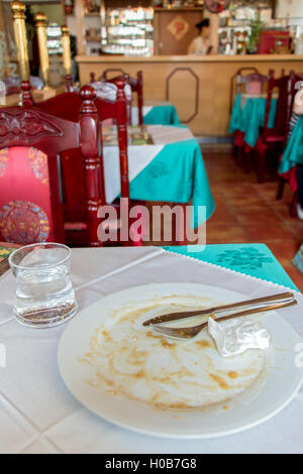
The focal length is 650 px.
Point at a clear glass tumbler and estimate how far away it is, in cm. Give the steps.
Location: (42, 284)
Edges: (38, 244), (46, 327)
Apparent size = √((46 - 38)² + (327 - 244)²) = 83 px
Real size ≈ 8.9 cm
Distance = focal length · real size / apparent size = 650 · 8.9 / 83 = 69.7 cm
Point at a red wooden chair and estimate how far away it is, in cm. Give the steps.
Location: (75, 158)
Edges: (81, 243), (91, 88)
Apparent size = √((91 - 81)² + (243 - 88)²) = 155 px
Real size ≈ 36.4 cm
Distance = focal length · real size / apparent size = 650 · 36.4 / 155 = 152.6 cm
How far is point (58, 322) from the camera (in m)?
0.679
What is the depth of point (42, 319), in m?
0.679
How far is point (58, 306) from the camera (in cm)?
69.5
